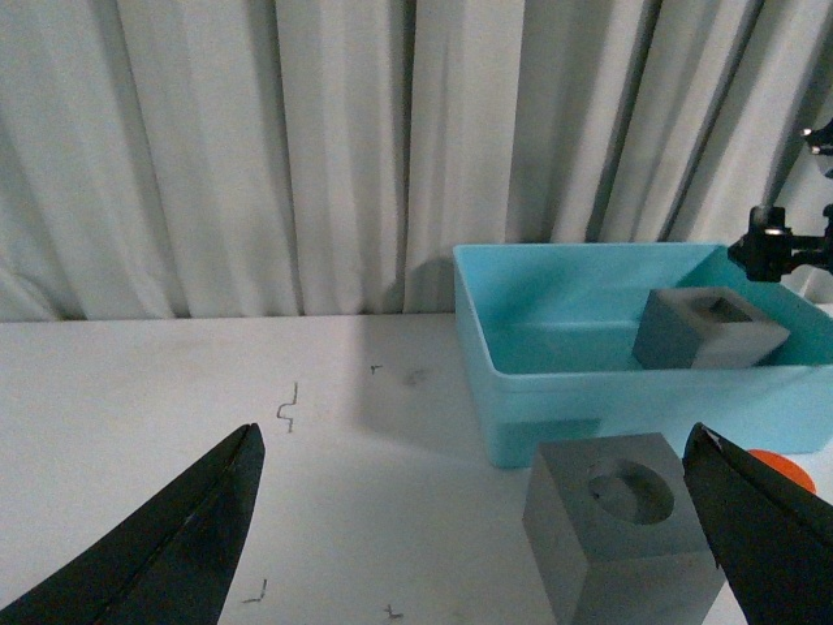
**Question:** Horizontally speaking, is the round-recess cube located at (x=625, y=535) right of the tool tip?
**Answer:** Yes

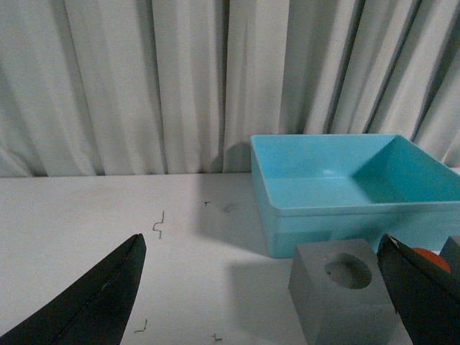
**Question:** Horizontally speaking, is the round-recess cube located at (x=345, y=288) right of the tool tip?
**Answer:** Yes

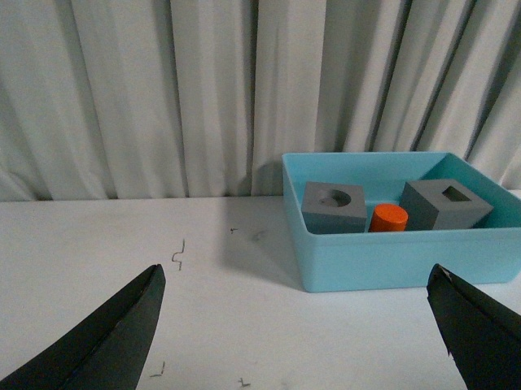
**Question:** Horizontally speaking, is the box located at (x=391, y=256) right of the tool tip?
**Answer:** Yes

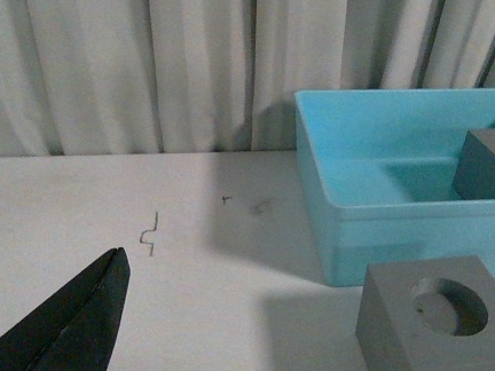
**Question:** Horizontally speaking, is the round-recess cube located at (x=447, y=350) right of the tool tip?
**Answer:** Yes

